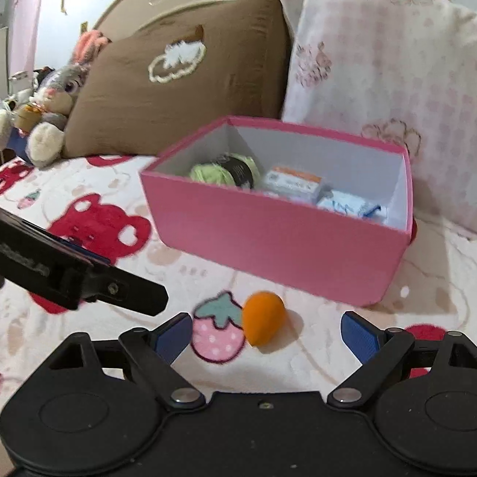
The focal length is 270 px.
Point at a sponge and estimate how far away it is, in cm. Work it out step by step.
Location: (264, 317)
Edge pixels: (255, 293), (270, 341)
Apparent span = √((270 − 255)² + (341 − 293)²) = 50 px
True span ≈ 4.5 cm
Distance from the camera = focal length × true span / apparent span = 270 × 4.5 / 50 = 24.3 cm
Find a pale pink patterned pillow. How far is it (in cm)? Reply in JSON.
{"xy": [433, 91], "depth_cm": 27.4}
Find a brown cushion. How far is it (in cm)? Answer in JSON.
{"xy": [181, 80], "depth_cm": 41.0}
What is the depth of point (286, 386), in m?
0.211
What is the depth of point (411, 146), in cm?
33.2
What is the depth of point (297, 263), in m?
0.260
